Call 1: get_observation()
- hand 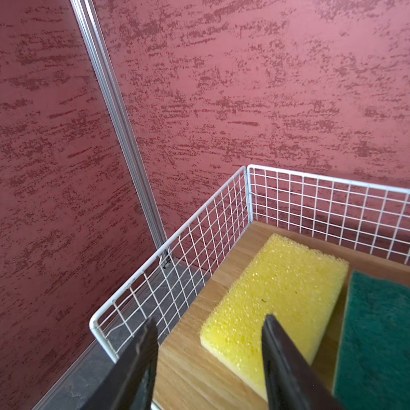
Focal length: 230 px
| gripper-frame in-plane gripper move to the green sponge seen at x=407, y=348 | Right 12.1 cm; down 4.8 cm. |
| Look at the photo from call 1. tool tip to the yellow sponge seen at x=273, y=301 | 9.5 cm. |
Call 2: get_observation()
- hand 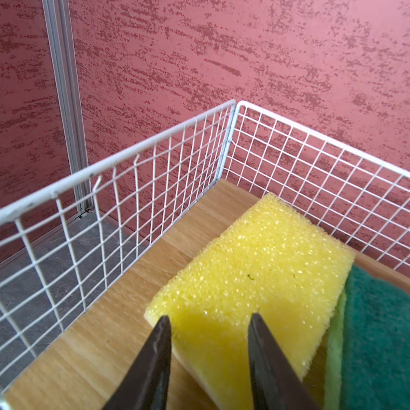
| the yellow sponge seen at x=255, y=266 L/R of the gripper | Right. |
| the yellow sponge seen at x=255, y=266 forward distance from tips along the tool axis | 3.4 cm. |
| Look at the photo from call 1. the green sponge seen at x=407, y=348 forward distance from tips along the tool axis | 2.2 cm. |
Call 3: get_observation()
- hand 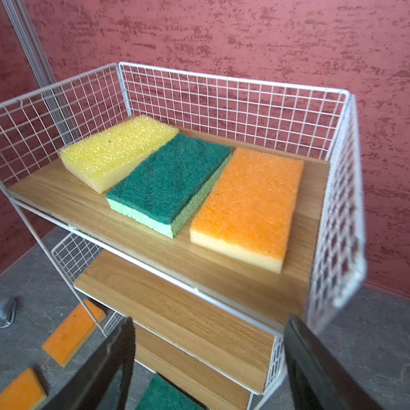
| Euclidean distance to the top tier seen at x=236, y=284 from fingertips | 6.8 cm. |
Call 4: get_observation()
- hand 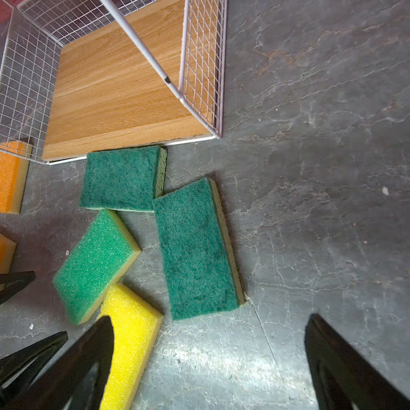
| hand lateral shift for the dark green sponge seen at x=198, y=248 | Left 0.5 cm. |
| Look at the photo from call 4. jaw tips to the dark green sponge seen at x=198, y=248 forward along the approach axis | 11.6 cm. |
